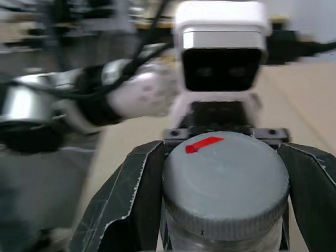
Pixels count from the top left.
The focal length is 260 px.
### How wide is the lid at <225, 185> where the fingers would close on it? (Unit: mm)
42 millimetres

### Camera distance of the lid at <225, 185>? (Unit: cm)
8.5 centimetres

